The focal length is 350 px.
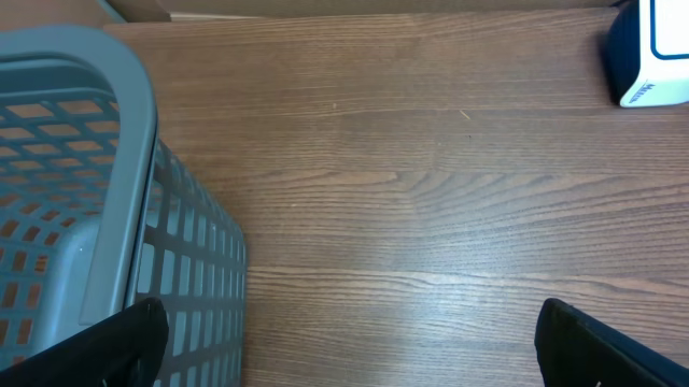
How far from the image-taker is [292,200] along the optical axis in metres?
0.444

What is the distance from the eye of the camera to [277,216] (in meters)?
0.439

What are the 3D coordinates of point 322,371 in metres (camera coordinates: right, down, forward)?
(-0.026, 0.193, 0.380)

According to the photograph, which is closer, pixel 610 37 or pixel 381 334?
pixel 381 334

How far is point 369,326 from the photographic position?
390 mm

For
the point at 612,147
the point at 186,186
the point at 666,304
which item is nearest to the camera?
the point at 186,186

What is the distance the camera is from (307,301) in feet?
1.327

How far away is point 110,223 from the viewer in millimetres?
152

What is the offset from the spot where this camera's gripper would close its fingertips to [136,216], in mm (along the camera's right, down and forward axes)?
(-92, -24, 59)

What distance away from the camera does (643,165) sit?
0.415 m

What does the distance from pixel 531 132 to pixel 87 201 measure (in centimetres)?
53.2

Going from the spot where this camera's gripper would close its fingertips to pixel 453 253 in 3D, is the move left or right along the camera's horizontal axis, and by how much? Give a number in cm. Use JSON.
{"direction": "right", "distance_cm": 12.5}

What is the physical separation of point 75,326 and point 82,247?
9.2 centimetres

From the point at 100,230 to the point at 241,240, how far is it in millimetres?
241

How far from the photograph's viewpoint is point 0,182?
31.0cm

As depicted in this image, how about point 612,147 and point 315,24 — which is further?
point 315,24

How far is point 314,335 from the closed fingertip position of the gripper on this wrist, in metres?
0.324

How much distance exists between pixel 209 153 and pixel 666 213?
0.565 metres

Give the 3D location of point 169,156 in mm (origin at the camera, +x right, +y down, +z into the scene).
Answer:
(-116, -25, 227)

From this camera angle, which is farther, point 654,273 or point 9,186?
point 654,273

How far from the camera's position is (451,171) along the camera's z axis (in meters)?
0.435

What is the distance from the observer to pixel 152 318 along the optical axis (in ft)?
0.279

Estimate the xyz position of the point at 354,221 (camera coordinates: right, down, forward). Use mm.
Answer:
(10, 33, 428)

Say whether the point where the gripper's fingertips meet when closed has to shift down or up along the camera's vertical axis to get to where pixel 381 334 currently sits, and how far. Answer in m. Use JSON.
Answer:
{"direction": "down", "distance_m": 0.122}

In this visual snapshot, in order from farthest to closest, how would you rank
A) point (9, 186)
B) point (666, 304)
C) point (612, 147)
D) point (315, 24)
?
point (315, 24)
point (612, 147)
point (666, 304)
point (9, 186)

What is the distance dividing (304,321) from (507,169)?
30.5cm
